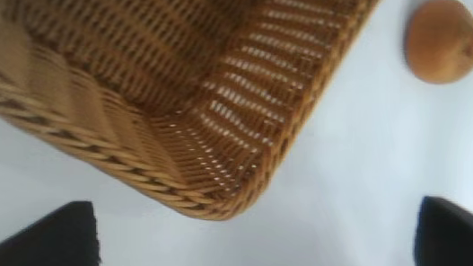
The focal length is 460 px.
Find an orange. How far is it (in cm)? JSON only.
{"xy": [444, 40], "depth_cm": 45.7}
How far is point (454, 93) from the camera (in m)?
0.56
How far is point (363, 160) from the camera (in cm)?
48.9
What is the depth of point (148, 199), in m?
0.34
